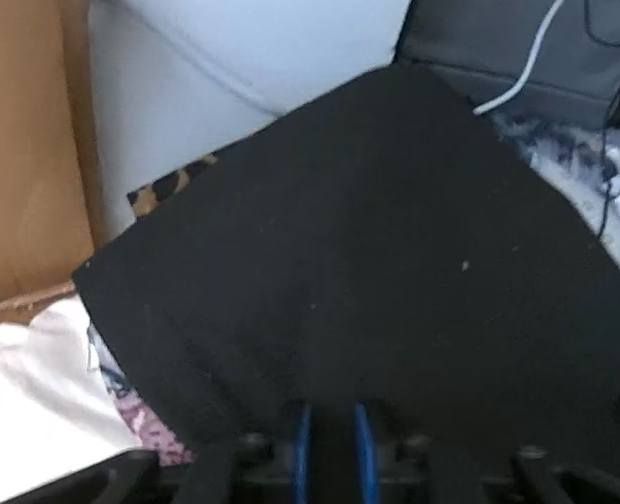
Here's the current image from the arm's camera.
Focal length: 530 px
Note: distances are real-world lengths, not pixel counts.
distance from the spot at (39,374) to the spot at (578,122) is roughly 69.6 centimeters
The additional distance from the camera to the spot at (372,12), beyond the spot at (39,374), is 7.2 centimeters.
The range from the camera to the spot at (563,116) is 62.5 centimeters.
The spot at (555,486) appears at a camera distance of 7.3 centimeters.
